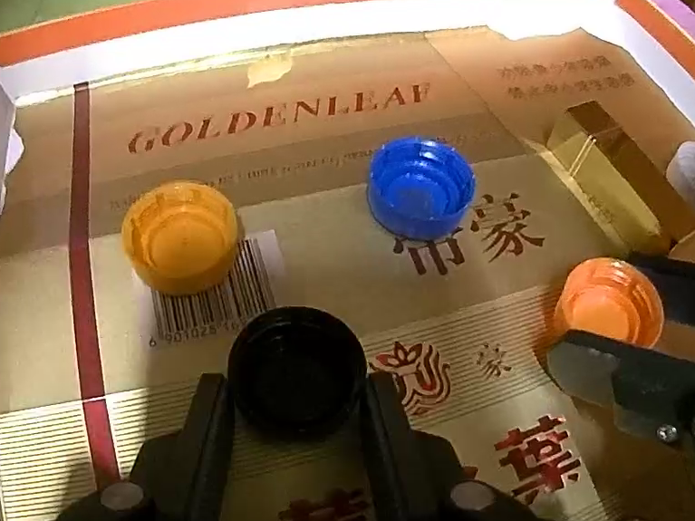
Reading this image like a line of Arabic text, which would you reach first, the black bottle cap at (299, 366) or the blue cap at (421, 185)? the blue cap
Pulling a string tight with the black bottle cap at (299, 366) as the anchor and the blue cap at (421, 185) as the far end, which way does it stretch in the image, left or right? right
Which side of the photo, top or bottom, should a crop start from so that the yellow-orange cap at (181, 235) disappears before the black bottle cap at (299, 366)? top
